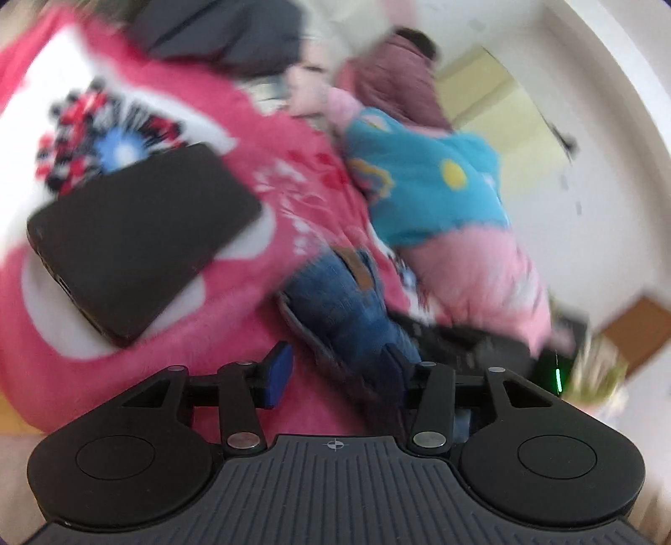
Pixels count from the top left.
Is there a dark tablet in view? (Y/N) Y
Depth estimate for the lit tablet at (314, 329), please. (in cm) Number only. No lit tablet visible
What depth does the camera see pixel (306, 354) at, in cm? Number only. 18.3
